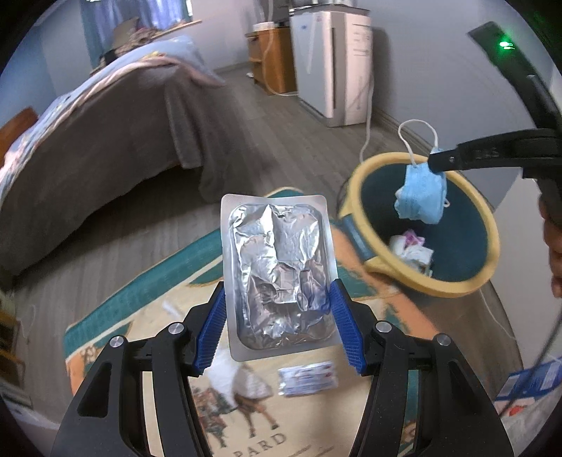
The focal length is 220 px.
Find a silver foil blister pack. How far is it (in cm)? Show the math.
Location: (278, 274)
Opposite edges: (224, 279), (336, 270)
Apparent span = √((336 - 224)² + (279 - 270)²) = 112 px
Actual span ≈ 6.3 cm
Depth = focal length · actual span / apparent span = 220 · 6.3 / 112 = 12.4 cm
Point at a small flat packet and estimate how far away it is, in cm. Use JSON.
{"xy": [306, 378], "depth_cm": 17.3}
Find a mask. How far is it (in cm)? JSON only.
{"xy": [422, 197], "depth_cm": 16.8}
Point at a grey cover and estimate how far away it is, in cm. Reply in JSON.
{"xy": [116, 141], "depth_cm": 45.8}
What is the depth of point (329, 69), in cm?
69.4
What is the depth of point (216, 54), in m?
2.040
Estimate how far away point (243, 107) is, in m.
1.205
